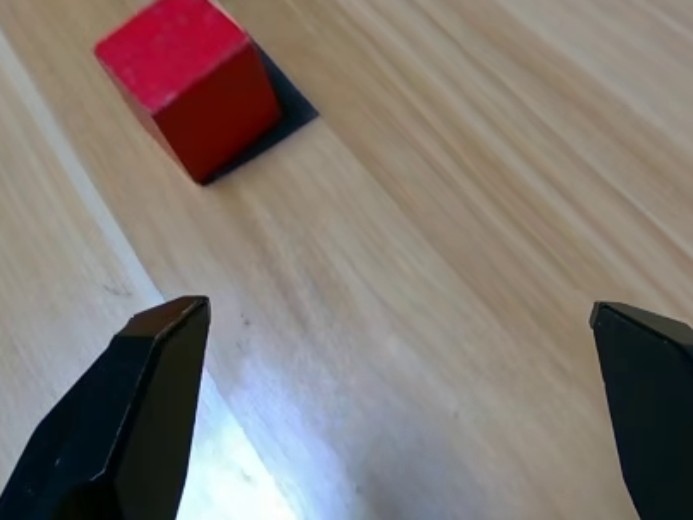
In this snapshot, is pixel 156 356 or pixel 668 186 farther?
pixel 668 186

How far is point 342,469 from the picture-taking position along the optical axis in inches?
7.58

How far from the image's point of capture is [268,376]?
0.208m

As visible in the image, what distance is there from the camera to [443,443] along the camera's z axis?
19.1 centimetres

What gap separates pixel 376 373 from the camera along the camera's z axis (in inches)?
8.02

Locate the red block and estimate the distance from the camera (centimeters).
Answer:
(186,78), 21.2 centimeters

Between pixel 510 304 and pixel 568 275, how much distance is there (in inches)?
0.80

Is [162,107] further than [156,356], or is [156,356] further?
[162,107]

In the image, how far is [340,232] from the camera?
0.227 meters

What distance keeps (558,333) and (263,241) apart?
100mm

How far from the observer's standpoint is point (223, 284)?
0.738 ft

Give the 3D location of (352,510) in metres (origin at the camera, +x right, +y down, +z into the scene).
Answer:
(0.002, 0.070, 0.187)

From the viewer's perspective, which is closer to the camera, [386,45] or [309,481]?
[309,481]

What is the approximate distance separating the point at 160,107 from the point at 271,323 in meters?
0.075

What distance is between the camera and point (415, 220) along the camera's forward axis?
0.225 metres

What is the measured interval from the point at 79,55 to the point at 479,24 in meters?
0.162

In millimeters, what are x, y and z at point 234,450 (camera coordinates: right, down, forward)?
(-33, 57, 200)

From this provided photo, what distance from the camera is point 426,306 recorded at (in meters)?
0.211
